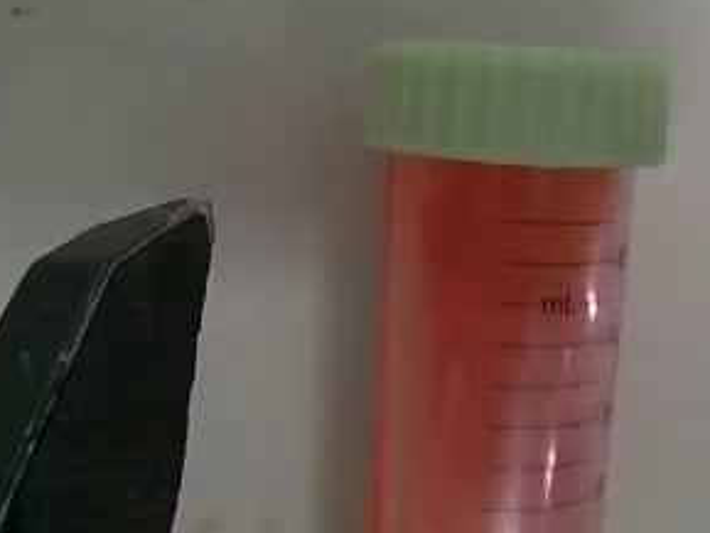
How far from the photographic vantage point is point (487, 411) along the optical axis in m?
0.117

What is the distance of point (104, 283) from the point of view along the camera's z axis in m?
0.076

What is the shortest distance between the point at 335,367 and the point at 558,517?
1.36 inches

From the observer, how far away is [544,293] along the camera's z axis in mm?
112

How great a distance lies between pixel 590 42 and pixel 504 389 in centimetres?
4.7

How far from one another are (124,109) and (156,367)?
0.050 metres

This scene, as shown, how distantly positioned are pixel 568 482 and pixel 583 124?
4.3 centimetres

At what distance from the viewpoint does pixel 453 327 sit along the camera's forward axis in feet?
0.384

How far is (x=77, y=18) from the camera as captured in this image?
12.3 centimetres

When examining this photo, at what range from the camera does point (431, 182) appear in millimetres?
115

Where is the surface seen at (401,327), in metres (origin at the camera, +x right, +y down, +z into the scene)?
(0.006, 0.007, 0.123)

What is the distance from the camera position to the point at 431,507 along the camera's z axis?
124 millimetres

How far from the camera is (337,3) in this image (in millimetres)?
124

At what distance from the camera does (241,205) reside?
128 millimetres

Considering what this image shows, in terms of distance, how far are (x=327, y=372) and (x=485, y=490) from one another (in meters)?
0.027

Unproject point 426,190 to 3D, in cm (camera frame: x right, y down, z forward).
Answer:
(0.8, -0.9, 11.6)

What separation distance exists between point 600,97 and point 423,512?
5.6 centimetres

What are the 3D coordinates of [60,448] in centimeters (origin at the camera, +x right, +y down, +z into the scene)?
(-2.0, 1.2, 6.7)
